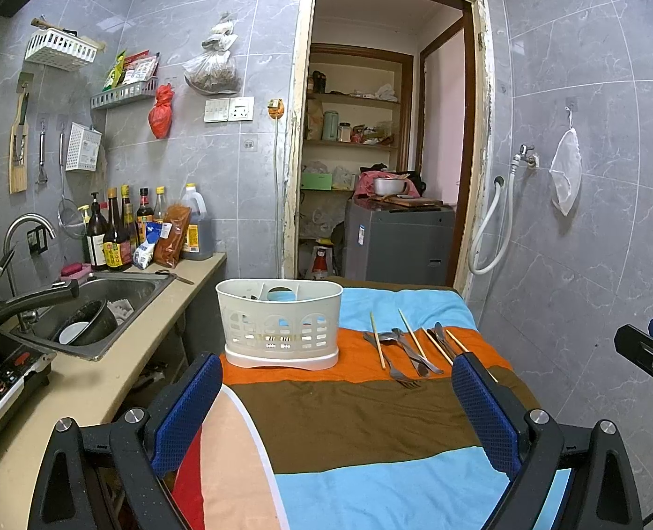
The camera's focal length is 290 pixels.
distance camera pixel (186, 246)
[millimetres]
868 mm or so.
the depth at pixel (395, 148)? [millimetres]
Close to 2132 mm.
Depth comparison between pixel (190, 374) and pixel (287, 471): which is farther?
It's pixel (287, 471).
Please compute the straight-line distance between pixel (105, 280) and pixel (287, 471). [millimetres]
roughly 813 mm
